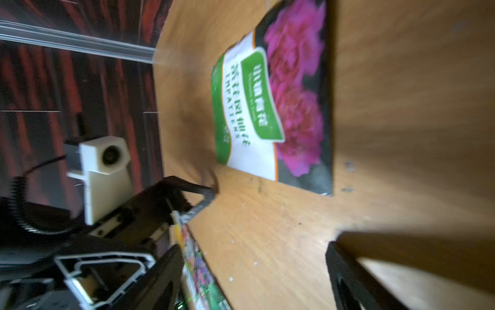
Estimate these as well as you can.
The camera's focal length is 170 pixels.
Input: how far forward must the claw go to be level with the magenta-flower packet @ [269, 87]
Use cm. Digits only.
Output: 5.8
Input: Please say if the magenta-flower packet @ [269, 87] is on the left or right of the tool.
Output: right
